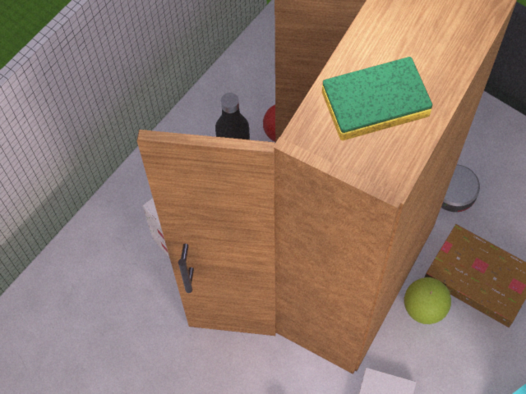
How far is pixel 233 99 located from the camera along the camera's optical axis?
1.612 metres

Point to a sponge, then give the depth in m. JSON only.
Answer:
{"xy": [376, 98], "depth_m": 1.056}

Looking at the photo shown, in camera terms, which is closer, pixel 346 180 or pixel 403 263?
pixel 346 180

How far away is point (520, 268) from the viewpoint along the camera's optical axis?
1689mm

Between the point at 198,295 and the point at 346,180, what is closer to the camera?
the point at 346,180

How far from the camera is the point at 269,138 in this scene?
181.0 centimetres

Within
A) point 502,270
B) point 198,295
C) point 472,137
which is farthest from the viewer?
point 472,137

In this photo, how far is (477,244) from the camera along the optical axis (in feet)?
5.607

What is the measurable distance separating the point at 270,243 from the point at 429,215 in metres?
0.324

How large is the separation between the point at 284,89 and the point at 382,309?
378 mm

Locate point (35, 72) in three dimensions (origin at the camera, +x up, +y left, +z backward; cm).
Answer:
(20.0, 36.6, -155.3)

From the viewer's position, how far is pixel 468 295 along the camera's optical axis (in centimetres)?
166.9

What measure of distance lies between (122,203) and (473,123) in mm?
684

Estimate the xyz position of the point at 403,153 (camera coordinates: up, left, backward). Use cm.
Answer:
(4.7, -15.3, -105.4)

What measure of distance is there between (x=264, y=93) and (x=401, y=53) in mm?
793

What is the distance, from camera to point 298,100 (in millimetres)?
1531

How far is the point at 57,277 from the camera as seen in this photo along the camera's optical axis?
1.728 metres

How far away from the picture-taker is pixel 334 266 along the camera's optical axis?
1264mm
